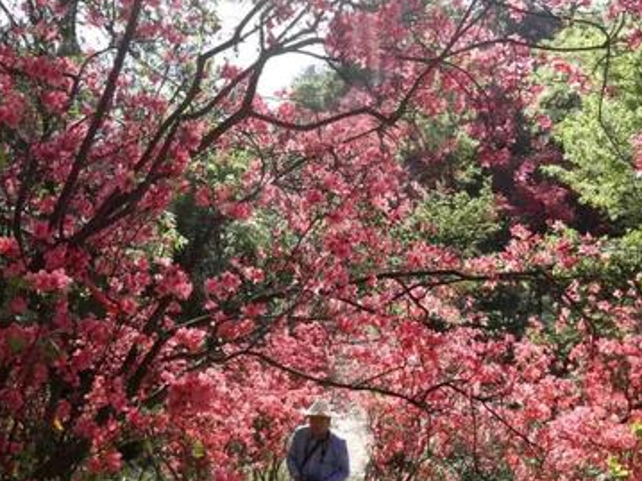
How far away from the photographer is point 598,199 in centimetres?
1732

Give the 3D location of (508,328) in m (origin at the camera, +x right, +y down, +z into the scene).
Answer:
(3.47, 1.63, 15.93)

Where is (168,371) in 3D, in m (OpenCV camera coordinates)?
(-0.67, 0.58, 3.70)

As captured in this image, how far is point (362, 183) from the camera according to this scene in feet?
15.6

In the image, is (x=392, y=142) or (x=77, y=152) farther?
(x=392, y=142)

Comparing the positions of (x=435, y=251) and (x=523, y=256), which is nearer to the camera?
(x=523, y=256)

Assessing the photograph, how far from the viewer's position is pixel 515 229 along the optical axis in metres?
6.52

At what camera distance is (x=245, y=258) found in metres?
9.46

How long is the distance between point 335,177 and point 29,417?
231cm

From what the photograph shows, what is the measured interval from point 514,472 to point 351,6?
4030 mm

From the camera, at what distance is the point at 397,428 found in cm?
721

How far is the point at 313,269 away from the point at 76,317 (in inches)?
65.4

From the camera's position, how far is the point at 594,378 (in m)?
5.75

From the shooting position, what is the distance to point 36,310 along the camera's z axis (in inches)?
131

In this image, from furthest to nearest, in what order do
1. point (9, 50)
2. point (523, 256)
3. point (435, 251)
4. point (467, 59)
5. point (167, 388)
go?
point (435, 251) > point (523, 256) > point (467, 59) > point (9, 50) > point (167, 388)

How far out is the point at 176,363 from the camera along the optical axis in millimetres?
3886

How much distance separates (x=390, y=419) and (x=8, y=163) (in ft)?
16.6

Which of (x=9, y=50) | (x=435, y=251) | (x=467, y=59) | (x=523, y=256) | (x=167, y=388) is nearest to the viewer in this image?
(x=167, y=388)

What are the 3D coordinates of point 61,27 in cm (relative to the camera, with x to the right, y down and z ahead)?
(-144, -118, 465)

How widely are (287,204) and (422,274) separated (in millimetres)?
1683

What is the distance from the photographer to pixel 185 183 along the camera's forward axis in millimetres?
3626

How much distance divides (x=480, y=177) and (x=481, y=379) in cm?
1668

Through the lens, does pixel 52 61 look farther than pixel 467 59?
No
